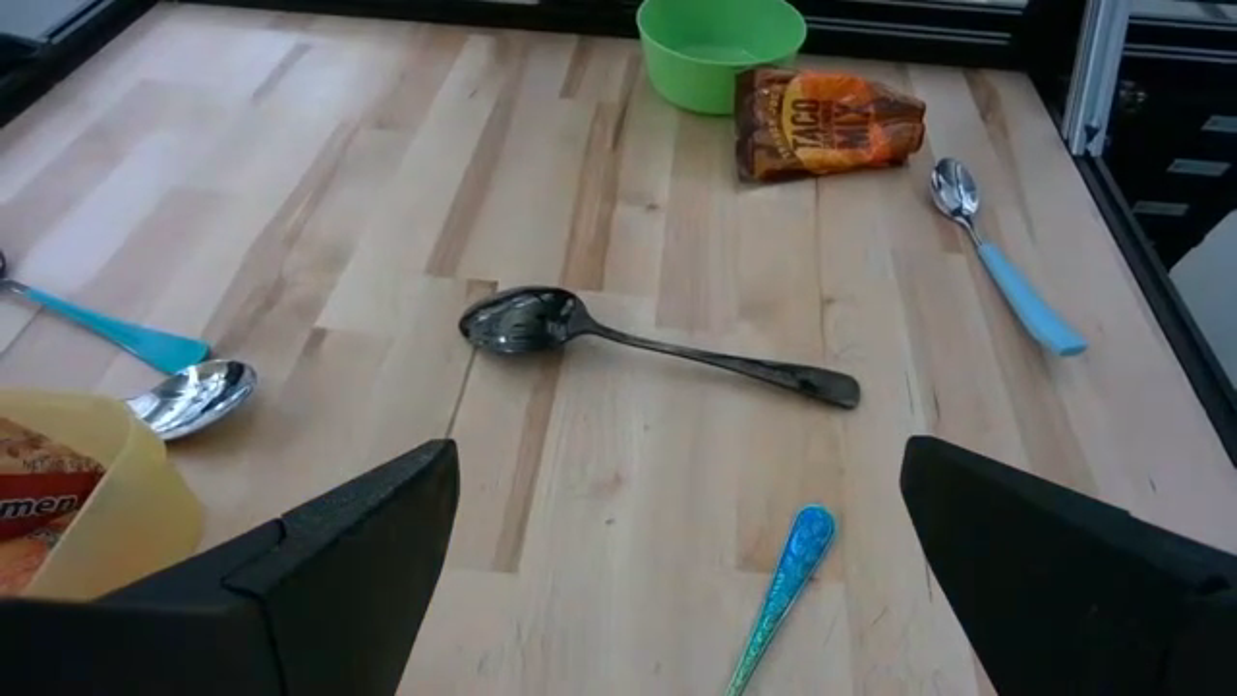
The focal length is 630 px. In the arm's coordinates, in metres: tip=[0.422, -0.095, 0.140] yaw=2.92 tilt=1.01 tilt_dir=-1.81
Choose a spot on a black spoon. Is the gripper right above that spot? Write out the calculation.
Black spoon: at (648, 348)
Where the gripper would land: (636, 658)
Offset right in the image ~ 0.007 m
Offset up in the image ~ 0.142 m
Image right, in the arm's axes = (cos(yaw), sin(yaw)) = (cos(2.92), sin(2.92)) = (-0.976, 0.220)
Image up, in the arm's axes = (-sin(yaw), cos(yaw)) = (-0.220, -0.976)
Move = offset right * image right + offset up * image up = 0.007 * (-0.976, 0.220) + 0.142 * (-0.220, -0.976) = (-0.038, -0.137) m
New position = tip + move = (0.422, -0.095) + (-0.038, -0.137) = (0.384, -0.232) m
Length of the move = sqrt((-0.038)**2 + (-0.137)**2) = 0.142 m
Lined up (within 0.02 m)? 0.142 >= 0.02, so no
